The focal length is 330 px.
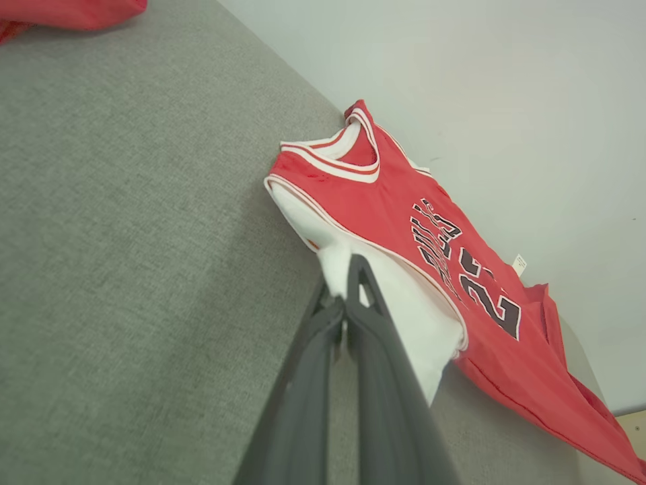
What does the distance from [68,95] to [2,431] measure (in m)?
0.157

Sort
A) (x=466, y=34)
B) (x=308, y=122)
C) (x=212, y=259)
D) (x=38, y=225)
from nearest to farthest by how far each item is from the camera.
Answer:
(x=38, y=225), (x=212, y=259), (x=308, y=122), (x=466, y=34)

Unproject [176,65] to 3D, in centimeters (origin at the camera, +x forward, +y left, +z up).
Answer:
(23.9, 10.4, 12.6)

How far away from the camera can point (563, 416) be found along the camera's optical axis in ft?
0.846

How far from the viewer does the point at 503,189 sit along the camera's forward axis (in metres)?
0.621

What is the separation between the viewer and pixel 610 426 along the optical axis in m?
0.286

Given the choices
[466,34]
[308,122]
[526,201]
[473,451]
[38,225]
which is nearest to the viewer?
[38,225]

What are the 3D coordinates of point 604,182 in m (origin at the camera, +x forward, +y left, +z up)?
(0.582, -0.533, 0.114)

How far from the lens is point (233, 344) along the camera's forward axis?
6.36 inches

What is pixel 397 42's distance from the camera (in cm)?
49.8

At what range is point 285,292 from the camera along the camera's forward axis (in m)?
0.193

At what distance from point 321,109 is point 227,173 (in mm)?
194

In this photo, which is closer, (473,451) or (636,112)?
(473,451)

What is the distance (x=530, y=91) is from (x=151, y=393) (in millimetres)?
631

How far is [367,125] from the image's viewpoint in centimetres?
35.7

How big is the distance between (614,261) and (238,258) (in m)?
0.866

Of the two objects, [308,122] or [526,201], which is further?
[526,201]

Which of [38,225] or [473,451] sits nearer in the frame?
[38,225]

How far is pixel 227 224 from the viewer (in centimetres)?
19.2

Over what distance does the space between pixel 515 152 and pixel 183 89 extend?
0.564 m

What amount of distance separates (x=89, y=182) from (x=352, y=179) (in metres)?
0.191

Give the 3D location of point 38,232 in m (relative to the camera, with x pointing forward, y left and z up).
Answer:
(0.137, 0.117, 0.004)

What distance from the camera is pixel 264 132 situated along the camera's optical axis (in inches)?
10.18
